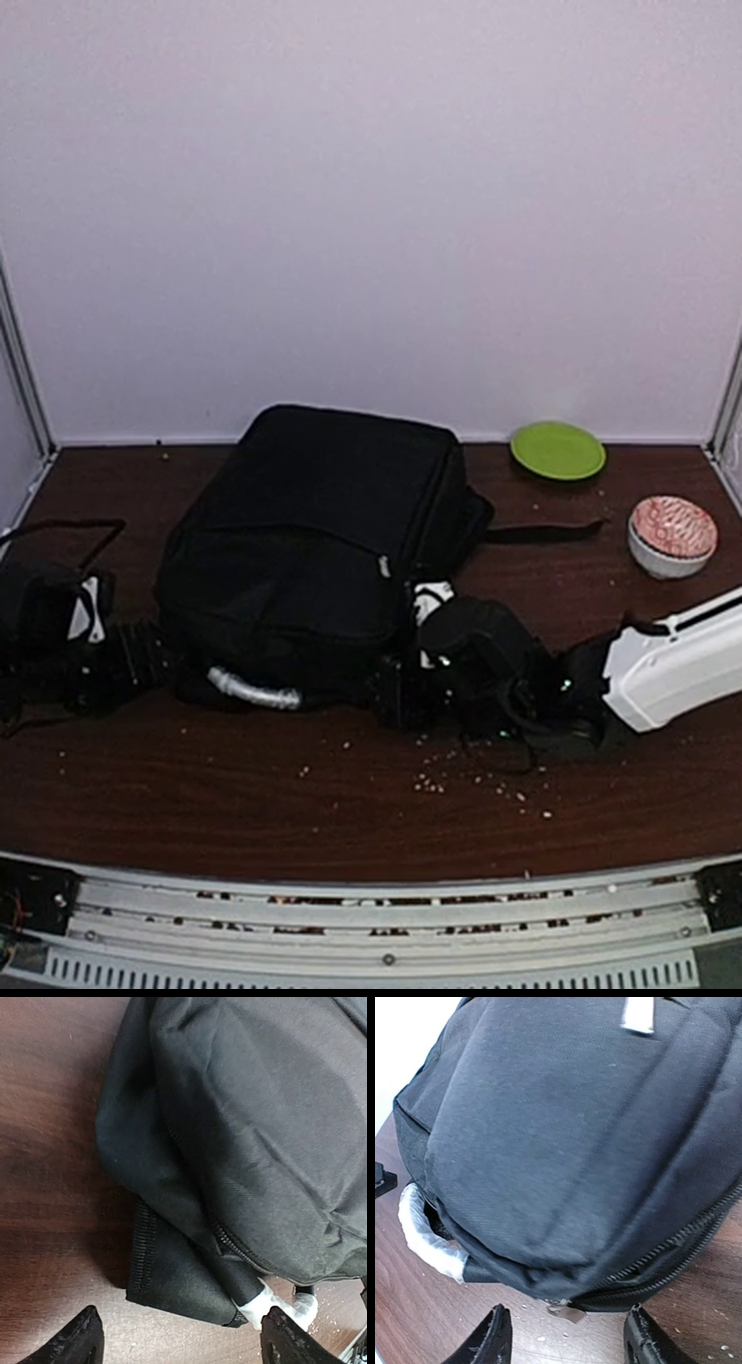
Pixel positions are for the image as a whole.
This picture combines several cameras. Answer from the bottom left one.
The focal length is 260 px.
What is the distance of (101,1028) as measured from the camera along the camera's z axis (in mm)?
151

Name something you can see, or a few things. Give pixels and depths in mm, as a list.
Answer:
- handle [256, 1303]: 120 mm

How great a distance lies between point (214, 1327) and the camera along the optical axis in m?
0.177

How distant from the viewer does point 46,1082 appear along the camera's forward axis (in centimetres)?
12.6

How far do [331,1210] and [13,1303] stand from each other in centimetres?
17.8

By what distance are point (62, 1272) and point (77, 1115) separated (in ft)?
0.288

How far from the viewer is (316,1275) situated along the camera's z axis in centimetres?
13.4

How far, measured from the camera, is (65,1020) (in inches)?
5.32

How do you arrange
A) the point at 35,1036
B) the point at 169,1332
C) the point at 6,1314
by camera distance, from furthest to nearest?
the point at 169,1332, the point at 35,1036, the point at 6,1314

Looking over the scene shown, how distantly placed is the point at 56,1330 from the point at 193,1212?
100 millimetres

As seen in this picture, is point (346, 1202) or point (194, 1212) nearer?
point (194, 1212)

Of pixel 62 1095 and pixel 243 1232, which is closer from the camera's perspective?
pixel 243 1232

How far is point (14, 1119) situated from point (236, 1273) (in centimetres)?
14.0

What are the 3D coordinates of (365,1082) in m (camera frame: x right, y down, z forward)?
(0.117, -0.064, 0.130)

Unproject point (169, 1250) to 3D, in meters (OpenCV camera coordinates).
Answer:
(-0.007, 0.034, 0.123)

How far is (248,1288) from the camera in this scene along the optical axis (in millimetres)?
121

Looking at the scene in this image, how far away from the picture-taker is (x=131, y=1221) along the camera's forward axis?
0.491ft

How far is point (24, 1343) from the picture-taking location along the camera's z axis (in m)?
0.099
